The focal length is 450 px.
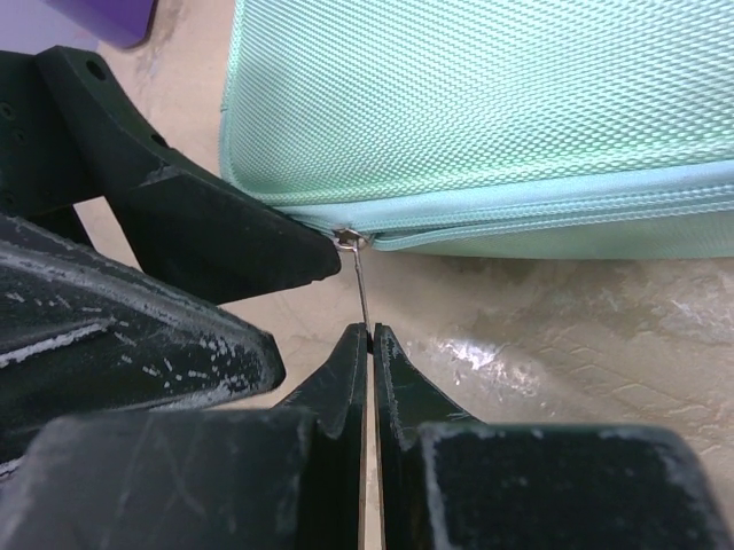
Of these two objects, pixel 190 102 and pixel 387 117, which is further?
pixel 190 102

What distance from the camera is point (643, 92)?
0.269 feet

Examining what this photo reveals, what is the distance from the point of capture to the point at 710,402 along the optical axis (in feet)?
0.498

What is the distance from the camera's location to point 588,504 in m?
0.030

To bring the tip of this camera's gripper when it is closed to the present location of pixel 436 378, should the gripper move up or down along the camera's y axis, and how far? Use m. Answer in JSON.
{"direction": "down", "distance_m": 0.028}

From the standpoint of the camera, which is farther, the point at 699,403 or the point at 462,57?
the point at 699,403

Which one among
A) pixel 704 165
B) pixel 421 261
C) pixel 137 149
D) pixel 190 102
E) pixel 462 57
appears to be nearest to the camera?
pixel 704 165

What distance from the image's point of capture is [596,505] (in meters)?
0.030

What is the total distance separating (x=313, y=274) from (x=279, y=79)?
0.066m

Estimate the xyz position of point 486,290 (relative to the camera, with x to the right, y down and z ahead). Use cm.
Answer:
(5.0, 0.4, 20.4)

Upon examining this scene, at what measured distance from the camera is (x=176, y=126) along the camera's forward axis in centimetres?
38.6

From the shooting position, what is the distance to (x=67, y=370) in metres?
0.095

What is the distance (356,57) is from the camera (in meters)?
0.124

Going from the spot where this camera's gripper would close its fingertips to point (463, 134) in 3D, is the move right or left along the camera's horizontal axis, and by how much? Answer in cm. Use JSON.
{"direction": "right", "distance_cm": 2.2}

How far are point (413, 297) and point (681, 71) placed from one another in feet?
0.522

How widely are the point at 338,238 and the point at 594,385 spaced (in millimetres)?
114

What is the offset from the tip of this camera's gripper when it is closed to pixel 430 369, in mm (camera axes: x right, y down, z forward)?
(28, 25, 70)

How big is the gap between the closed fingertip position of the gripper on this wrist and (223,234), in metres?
0.063

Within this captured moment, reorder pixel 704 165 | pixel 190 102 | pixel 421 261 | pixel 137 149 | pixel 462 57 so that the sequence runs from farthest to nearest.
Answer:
pixel 190 102, pixel 421 261, pixel 137 149, pixel 462 57, pixel 704 165

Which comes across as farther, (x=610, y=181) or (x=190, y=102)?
(x=190, y=102)

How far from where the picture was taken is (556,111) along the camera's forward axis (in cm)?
9.1

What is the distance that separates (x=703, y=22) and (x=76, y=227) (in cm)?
18.8

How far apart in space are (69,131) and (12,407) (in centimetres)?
10.1

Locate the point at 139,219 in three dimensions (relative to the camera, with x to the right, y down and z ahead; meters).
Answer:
(-0.085, -0.022, 0.160)

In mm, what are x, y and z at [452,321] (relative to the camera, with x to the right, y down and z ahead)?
(36, 19, 214)

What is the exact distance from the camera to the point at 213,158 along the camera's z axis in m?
0.346

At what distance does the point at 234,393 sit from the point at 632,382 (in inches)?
5.70
